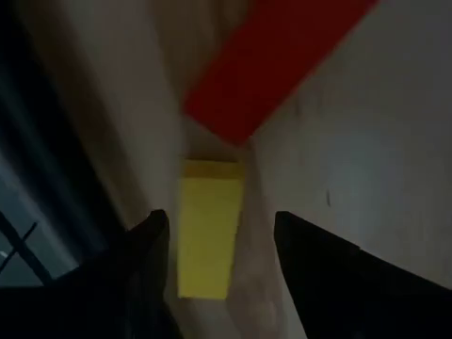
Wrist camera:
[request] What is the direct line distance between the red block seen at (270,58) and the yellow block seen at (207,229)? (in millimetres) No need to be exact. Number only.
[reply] 70
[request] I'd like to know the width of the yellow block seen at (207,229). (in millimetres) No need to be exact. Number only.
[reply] 23
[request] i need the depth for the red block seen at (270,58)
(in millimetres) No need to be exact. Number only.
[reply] 86
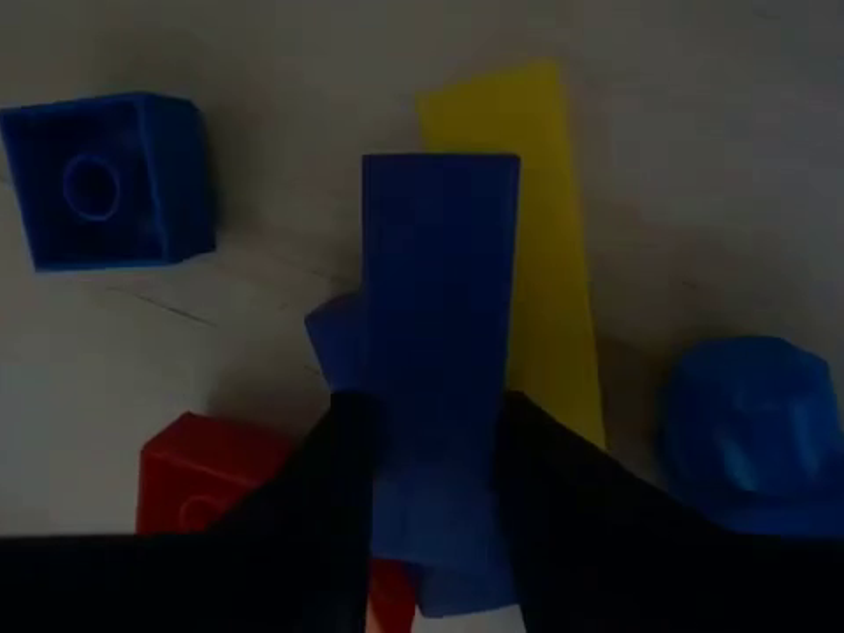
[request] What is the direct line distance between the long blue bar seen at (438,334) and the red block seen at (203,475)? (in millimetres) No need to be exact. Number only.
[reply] 63
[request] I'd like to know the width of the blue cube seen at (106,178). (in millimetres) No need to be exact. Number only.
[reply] 38
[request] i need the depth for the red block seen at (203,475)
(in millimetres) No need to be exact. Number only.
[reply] 121
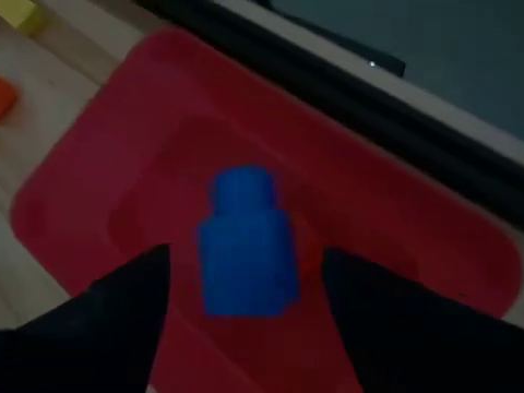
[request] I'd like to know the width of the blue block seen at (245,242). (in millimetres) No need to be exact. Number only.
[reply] 36
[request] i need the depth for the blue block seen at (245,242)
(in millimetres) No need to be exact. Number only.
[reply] 131
